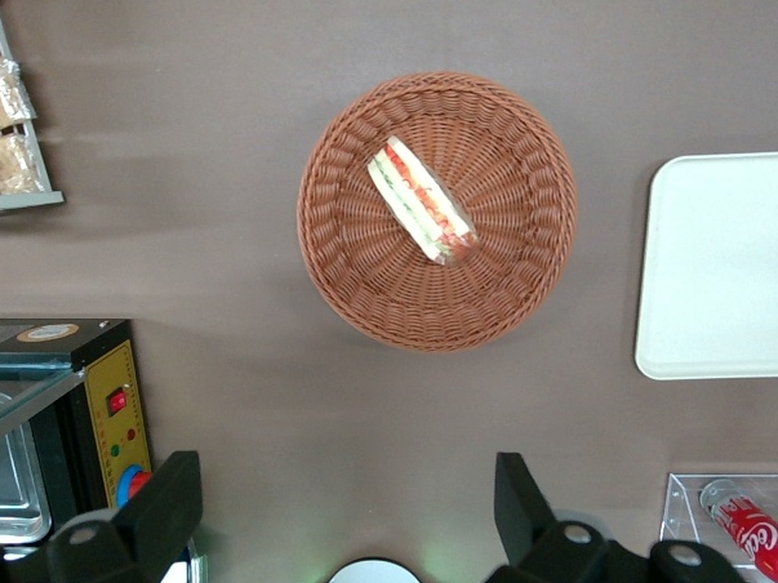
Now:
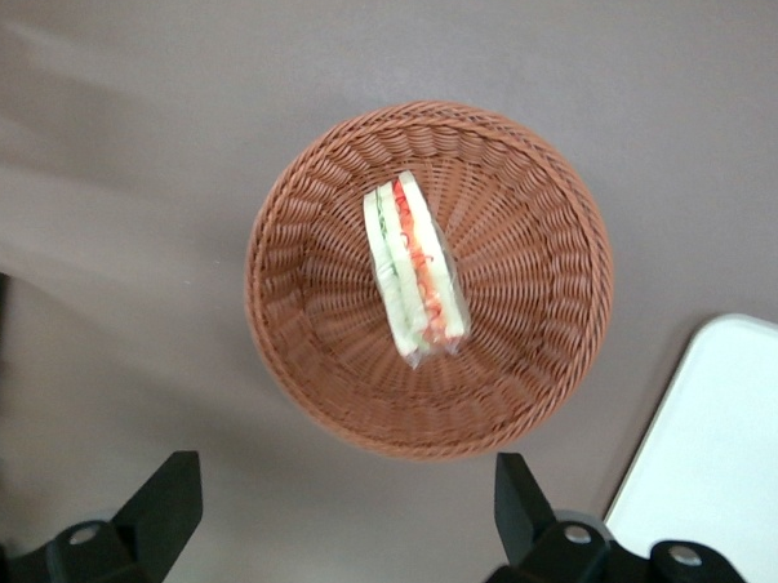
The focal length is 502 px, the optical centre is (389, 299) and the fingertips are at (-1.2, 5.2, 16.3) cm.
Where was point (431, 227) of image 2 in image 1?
[422, 168]
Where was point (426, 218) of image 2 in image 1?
[416, 163]
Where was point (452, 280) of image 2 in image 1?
[450, 199]
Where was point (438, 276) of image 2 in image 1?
[438, 199]
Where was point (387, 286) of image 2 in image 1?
[405, 218]
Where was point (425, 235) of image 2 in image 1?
[420, 174]
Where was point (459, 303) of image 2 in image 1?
[461, 214]
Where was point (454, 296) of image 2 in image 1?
[455, 209]
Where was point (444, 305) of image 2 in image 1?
[449, 216]
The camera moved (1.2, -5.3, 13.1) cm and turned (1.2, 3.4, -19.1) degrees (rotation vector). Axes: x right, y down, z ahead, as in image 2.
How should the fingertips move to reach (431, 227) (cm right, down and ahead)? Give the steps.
In image 1: (422, 168)
Lens distortion: small
With the camera's turn undone = (422, 168) rotated by (-1.2, -3.4, 19.1) degrees = (432, 192)
Shift in y = 192 − 227 = -35 px
Pixels from centre = 192 − 299 = -107 px
Depth = (focal length × move down − pixels from centre × move ahead) / shift = (502 × (-5.3) − (-107) × 13.1) / (-35) = (-2660.6 − (-1401.7)) / (-35) = -1258.9 / (-35) = 36.0 cm
Right of the camera = (x − centre x) × depth / focal length = (431 − 389) × 36.0 / 502 = 3.0 cm
Down from the camera = (y − centre y) × depth / focal length = (227 − 299) × 36.0 / 502 = -5.2 cm
Offset = (right, down, depth) − fingertips = (3.0, -5.2, 36.0) − (-1.2, 5.2, 16.3) = (4.2, -10.4, 19.7) cm
Between the fingers? no
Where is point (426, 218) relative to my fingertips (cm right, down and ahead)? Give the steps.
In image 1: (416, 163)
Lens distortion: small
With the camera's turn undone = (416, 163) rotated by (-1.2, -3.4, 19.1) degrees = (428, 186)
Shift in y = 186 − 218 = -32 px
Pixels from centre = 186 − 299 = -113 px
Depth = (focal length × move down − pixels from centre × move ahead) / shift = (502 × (-5.3) − (-113) × 13.1) / (-32) = (-2660.6 − (-1480.3)) / (-32) = -1180.3 / (-32) = 36.9 cm
Right of the camera = (x − centre x) × depth / focal length = (426 − 389) × 36.9 / 502 = 2.7 cm
Down from the camera = (y − centre y) × depth / focal length = (218 − 299) × 36.9 / 502 = -6.0 cm
Offset = (right, down, depth) − fingertips = (2.7, -6.0, 36.9) − (-1.2, 5.2, 16.3) = (3.9, -11.2, 20.6) cm
Between the fingers? no
